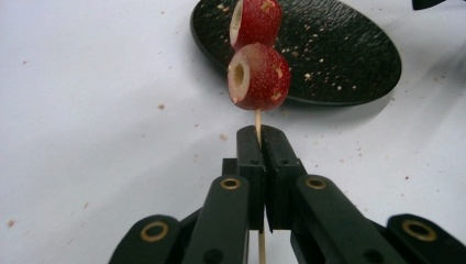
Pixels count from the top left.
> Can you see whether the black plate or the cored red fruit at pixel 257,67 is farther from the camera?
The black plate.
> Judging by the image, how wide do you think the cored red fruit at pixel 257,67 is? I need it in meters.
Approximately 0.024 m.
